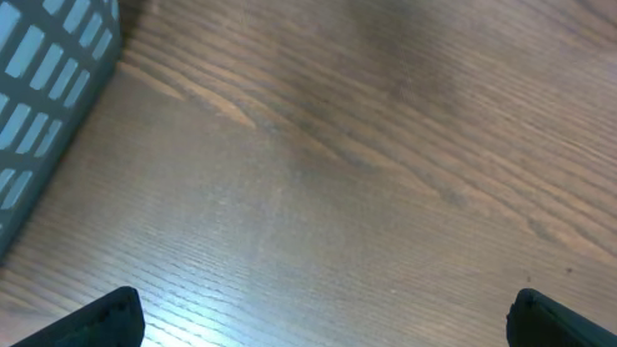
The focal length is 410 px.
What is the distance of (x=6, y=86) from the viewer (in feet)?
0.69

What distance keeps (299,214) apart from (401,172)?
0.09 m

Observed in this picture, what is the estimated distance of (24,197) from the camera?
29.0cm

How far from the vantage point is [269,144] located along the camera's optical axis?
12.96 inches

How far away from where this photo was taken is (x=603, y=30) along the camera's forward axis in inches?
14.46

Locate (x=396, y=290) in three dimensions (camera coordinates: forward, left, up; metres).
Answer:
(0.323, -0.070, -0.093)

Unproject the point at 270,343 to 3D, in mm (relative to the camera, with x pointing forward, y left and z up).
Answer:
(311, 29, -130)

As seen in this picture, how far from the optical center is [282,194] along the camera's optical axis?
0.33 m

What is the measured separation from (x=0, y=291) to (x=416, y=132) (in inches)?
13.37

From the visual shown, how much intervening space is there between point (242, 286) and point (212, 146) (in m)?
0.11

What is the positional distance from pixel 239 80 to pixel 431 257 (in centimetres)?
21.4

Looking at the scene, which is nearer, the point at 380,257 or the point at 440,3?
the point at 380,257

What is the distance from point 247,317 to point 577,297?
275 mm

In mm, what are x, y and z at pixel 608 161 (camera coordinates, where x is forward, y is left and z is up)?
(351, -270, 11)

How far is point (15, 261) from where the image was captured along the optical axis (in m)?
0.30

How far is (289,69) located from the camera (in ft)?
1.11

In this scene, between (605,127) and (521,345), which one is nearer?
(521,345)

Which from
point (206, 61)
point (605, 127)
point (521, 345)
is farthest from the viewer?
point (605, 127)

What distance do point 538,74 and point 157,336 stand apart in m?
0.39

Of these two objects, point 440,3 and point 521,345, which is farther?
point 440,3

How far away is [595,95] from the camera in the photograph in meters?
0.36

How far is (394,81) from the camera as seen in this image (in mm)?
344

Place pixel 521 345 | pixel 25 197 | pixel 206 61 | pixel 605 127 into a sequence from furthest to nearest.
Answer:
pixel 605 127 → pixel 206 61 → pixel 25 197 → pixel 521 345
